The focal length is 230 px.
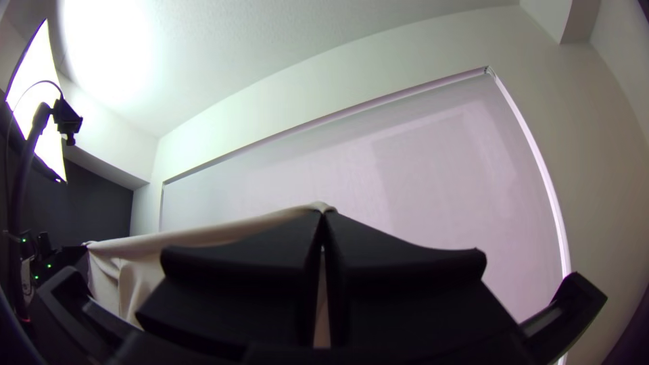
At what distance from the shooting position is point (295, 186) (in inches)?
34.04

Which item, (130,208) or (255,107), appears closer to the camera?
(255,107)

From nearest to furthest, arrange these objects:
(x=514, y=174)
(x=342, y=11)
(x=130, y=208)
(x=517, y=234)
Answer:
(x=517, y=234) < (x=514, y=174) < (x=342, y=11) < (x=130, y=208)

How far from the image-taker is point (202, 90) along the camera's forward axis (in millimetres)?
1137

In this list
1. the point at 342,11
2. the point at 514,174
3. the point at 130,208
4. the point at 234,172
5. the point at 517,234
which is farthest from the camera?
the point at 130,208

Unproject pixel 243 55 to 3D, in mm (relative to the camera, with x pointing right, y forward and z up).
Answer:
(-393, 1003, 479)

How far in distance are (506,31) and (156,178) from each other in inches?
86.94

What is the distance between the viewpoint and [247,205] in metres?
0.905

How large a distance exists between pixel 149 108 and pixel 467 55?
177.4 centimetres

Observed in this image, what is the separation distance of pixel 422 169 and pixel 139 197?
1762 mm

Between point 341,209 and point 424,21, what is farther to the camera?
point 424,21

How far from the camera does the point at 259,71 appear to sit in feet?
3.625

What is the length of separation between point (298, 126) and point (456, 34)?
2.792ft

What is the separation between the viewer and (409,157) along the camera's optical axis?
756mm

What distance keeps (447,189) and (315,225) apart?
72.1 cm

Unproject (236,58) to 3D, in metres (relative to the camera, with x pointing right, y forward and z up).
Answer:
(-0.435, 1.010, 0.472)

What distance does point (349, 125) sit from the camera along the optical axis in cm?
88.2

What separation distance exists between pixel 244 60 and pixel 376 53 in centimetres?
63.3

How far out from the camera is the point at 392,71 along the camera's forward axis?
890mm

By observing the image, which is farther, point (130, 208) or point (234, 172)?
point (130, 208)

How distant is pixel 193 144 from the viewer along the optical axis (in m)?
1.191

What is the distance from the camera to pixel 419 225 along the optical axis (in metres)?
0.665

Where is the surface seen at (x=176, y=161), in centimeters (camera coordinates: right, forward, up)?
(-90.5, 120.4, -4.3)
